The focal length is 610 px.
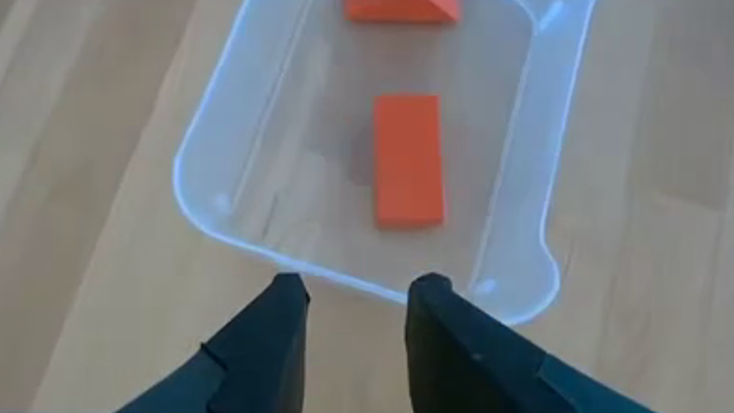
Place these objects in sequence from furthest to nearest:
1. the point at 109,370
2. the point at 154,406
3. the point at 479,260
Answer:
the point at 479,260, the point at 109,370, the point at 154,406

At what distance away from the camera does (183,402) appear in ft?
0.20

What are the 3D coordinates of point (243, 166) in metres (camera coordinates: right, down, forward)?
(-0.061, -0.020, 0.292)

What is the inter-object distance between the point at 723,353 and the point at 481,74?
0.565 ft

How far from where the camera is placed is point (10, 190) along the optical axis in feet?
0.91

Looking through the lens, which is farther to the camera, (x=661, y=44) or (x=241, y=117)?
(x=661, y=44)

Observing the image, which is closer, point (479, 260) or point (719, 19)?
point (479, 260)

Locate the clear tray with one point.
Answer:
(252, 119)

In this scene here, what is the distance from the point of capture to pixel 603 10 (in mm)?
340

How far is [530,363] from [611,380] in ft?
0.78

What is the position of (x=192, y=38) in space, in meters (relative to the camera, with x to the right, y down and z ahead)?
(-0.092, -0.088, 0.310)

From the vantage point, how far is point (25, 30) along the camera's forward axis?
0.30 metres

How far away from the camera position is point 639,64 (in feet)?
1.09

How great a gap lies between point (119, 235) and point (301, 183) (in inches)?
3.57

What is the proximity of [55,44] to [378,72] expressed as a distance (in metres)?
0.17

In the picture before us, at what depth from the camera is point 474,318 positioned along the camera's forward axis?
0.09 metres

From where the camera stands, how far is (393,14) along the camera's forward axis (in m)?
0.31

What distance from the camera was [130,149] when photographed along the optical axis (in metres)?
0.29
